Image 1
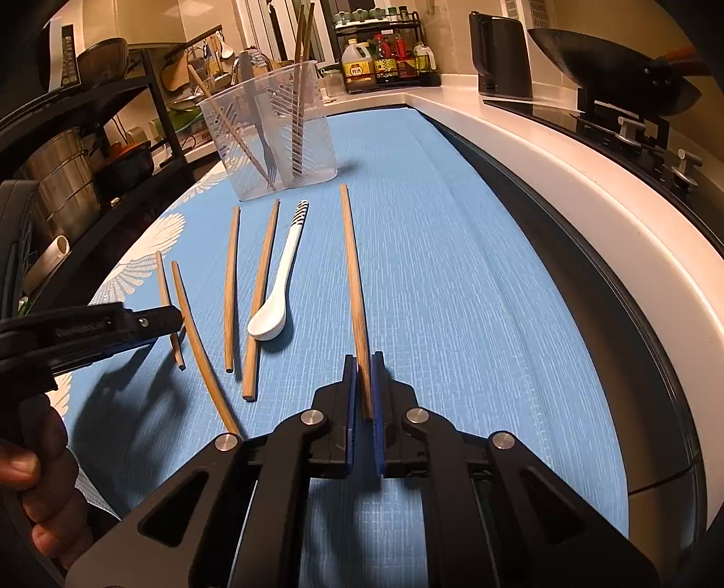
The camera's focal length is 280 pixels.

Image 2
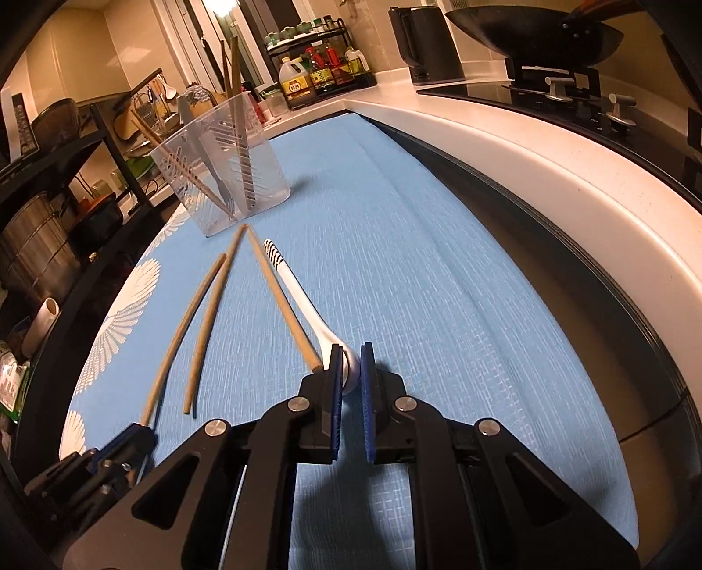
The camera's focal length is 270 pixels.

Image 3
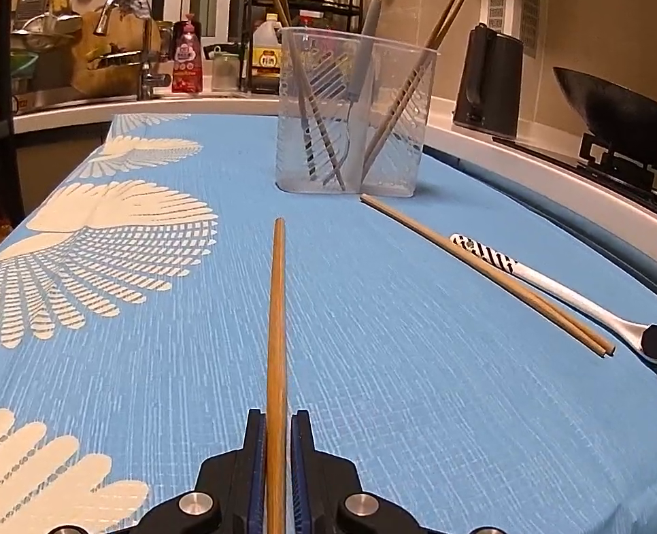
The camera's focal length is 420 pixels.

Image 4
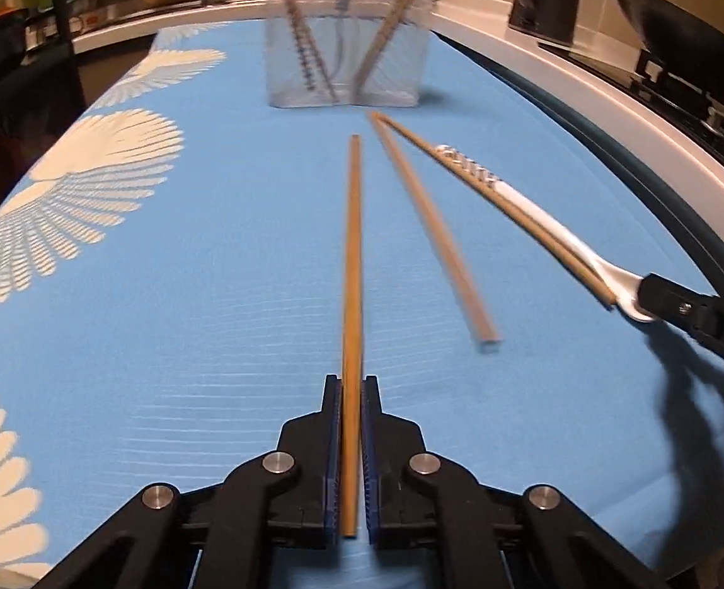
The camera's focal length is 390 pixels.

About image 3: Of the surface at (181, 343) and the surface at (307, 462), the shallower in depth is the surface at (307, 462).
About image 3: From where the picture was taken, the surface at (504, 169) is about 54.4 cm away.
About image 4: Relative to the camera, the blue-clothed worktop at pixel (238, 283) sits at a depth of 16.4 cm.
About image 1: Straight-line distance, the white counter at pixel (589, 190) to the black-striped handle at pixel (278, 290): 21.7 cm.
